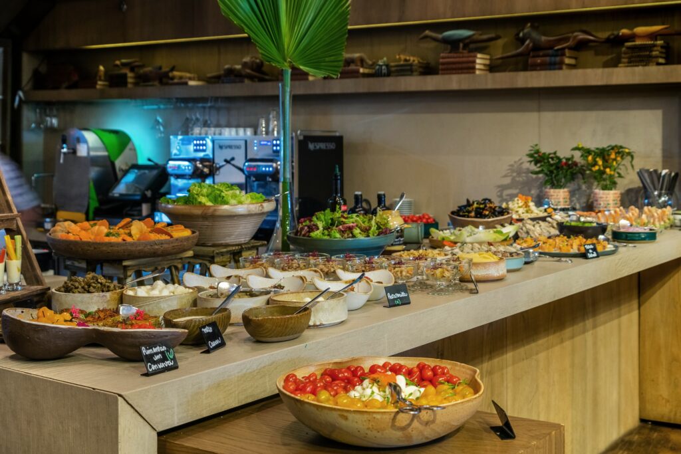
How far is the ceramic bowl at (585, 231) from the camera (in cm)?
405.0
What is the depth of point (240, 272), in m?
2.618
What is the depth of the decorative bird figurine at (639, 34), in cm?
465.0
